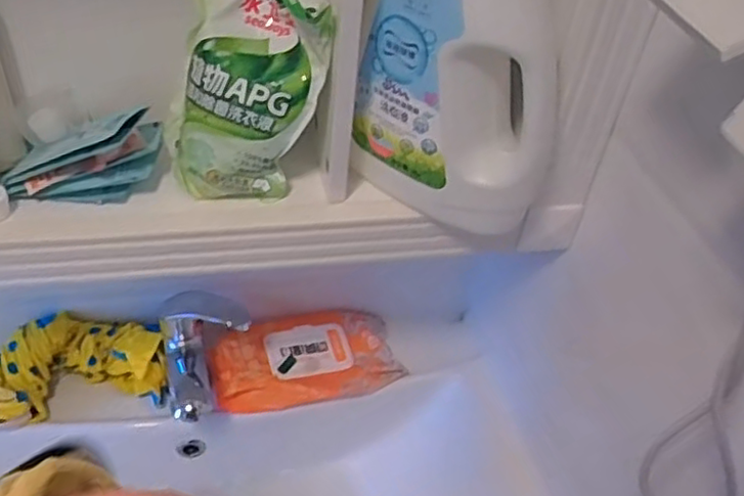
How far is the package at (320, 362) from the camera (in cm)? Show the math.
Edge pixels: (210, 377), (388, 344)
Actual size: about 21.2 cm
Size in pixels = sqrt((388 - 210)^2 + (377 - 344)^2) = 181 px
Focal length: about 690 px
Distance from the camera = focal length * actual size / size in pixels = 690 * 21.2 / 181 = 80.8 cm
